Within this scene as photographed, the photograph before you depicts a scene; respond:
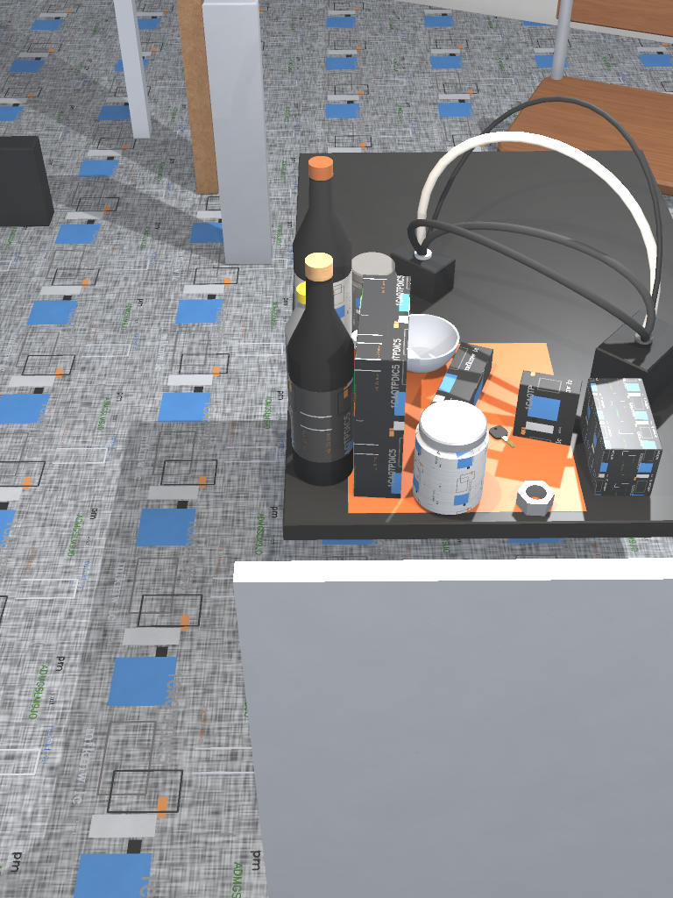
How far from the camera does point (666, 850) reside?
106.2 centimetres

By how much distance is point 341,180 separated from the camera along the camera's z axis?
1.87 metres

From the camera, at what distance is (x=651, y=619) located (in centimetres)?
81.3

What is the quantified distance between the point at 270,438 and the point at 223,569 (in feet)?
1.23

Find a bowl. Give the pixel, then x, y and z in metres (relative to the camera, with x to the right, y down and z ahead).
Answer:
(430, 343), at (0.132, -0.148, 1.513)

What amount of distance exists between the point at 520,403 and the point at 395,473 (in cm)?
19.6

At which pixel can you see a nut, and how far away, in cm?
(534,504), 126.9 cm

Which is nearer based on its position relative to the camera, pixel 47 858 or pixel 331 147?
pixel 47 858

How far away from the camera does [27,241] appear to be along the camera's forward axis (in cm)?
289.6

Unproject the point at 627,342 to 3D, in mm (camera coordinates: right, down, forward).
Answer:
(378, -138, 1398)

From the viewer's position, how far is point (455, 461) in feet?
3.99

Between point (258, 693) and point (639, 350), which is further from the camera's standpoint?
point (639, 350)

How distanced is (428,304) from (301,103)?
6.924 feet

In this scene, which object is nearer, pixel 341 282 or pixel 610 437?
pixel 610 437

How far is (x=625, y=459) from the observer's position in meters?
1.26

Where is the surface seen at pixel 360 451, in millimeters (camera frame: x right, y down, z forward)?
(28, 3, 1255)

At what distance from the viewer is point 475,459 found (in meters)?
1.23

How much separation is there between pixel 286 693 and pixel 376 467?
0.44m

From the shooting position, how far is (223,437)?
2318 mm
